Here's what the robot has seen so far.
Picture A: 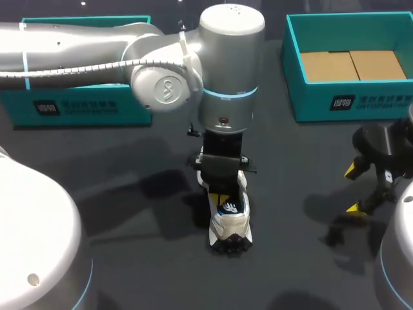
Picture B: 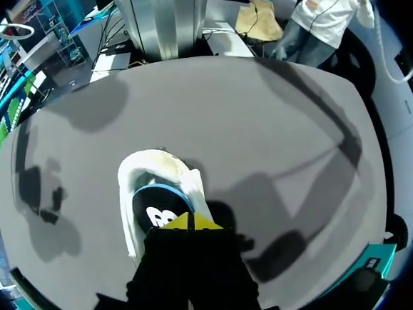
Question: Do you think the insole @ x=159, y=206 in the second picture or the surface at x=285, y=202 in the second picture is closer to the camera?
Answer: the insole @ x=159, y=206 in the second picture

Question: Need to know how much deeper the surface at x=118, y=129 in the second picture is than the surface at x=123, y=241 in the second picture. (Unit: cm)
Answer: 5.1 cm

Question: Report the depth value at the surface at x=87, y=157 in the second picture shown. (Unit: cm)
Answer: 20.5 cm

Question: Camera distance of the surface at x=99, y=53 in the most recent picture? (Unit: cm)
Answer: 57.1 cm

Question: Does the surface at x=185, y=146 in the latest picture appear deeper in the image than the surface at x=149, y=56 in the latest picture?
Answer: no

